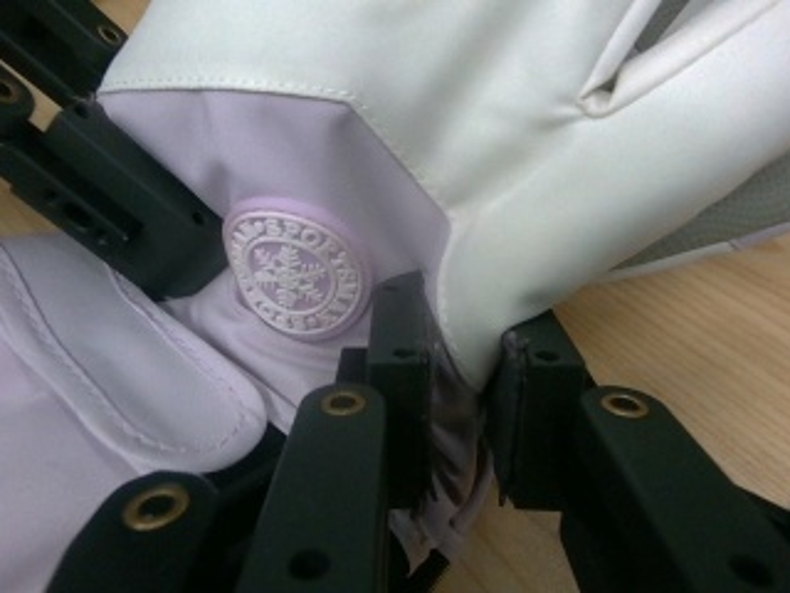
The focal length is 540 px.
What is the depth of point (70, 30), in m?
0.109
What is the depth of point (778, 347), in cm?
14.1
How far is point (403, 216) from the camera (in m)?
0.082
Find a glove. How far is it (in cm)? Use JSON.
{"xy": [457, 334], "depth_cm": 8.5}
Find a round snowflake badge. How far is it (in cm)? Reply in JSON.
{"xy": [295, 270], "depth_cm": 8.8}
